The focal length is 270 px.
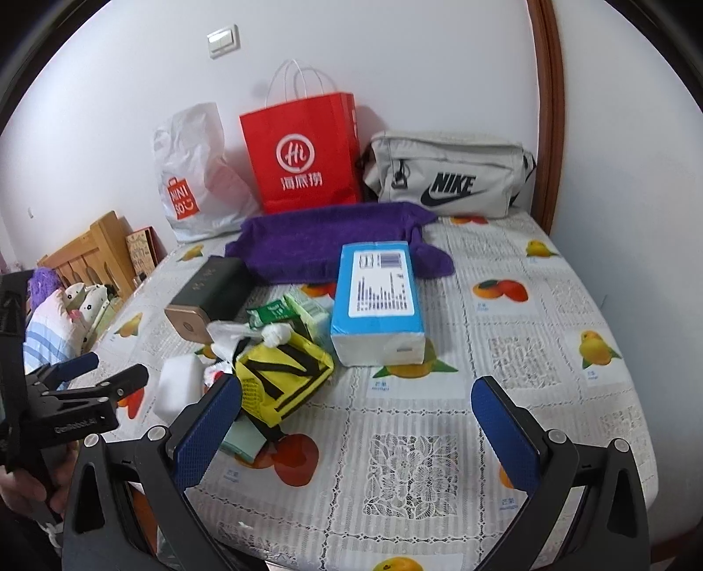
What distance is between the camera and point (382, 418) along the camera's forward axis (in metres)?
0.233

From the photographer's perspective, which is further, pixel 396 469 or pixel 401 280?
pixel 401 280

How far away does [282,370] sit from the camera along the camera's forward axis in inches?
9.58

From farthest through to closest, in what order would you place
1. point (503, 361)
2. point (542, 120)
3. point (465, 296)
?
point (542, 120), point (465, 296), point (503, 361)

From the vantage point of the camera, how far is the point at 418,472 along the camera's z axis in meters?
0.190

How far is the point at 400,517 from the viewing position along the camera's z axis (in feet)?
0.533

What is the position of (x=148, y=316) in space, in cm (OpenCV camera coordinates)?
(-38.1, 3.3, 38.6)

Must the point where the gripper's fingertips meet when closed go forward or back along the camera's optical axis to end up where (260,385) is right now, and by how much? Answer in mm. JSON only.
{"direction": "forward", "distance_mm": 84}

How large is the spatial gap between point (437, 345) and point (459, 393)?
2.60 inches

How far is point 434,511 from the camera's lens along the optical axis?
0.532 ft

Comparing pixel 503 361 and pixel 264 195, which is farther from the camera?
pixel 264 195

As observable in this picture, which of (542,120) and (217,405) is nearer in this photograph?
(217,405)

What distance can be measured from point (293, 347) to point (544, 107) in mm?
763

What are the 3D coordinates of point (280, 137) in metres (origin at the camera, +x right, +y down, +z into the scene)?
(-0.160, -0.337, 0.478)

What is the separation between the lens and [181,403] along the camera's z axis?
22.3 cm

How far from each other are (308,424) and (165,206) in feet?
2.109

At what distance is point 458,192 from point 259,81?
1.822 feet

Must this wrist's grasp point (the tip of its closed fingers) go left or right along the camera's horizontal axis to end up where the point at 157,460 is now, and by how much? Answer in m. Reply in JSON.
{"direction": "left", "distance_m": 0.056}

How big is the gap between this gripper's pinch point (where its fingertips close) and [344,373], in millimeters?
155

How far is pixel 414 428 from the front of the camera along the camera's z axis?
0.222 meters

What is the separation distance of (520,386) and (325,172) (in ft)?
1.688

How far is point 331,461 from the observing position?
20.6cm

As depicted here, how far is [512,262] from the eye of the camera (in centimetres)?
39.5

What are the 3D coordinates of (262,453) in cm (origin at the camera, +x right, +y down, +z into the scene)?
(-8.9, 14.6, 21.3)

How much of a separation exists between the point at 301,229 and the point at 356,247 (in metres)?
0.232

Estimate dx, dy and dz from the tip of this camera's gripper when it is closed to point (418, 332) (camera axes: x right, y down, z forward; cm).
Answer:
(5.5, -0.5, 11.4)

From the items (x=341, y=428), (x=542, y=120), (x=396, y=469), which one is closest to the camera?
(x=396, y=469)
